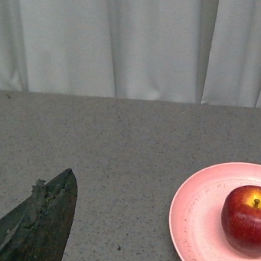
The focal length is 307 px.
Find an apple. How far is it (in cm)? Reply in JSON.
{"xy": [253, 220], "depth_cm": 35.0}
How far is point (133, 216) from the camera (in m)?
0.432
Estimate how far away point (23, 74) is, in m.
0.715
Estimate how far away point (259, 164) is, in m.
0.547
